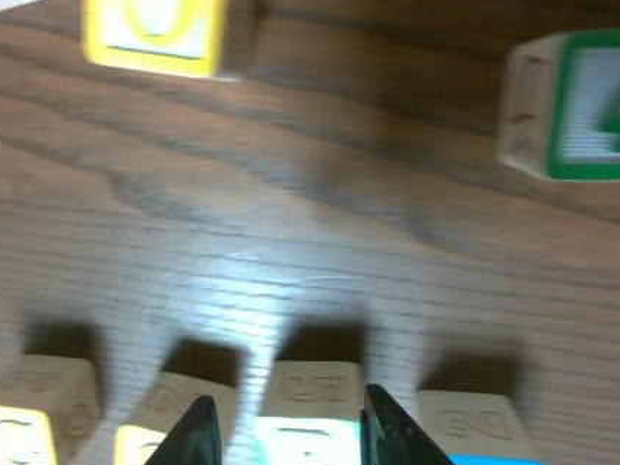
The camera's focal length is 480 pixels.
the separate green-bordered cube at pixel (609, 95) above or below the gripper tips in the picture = above
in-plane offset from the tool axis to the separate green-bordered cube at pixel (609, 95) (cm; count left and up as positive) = [-7, 6]
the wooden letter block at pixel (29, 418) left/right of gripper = left
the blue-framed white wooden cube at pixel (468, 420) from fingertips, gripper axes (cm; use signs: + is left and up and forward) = [-6, -3, 4]
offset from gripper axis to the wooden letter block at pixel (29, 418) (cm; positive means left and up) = [8, -3]
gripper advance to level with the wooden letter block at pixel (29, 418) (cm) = 4
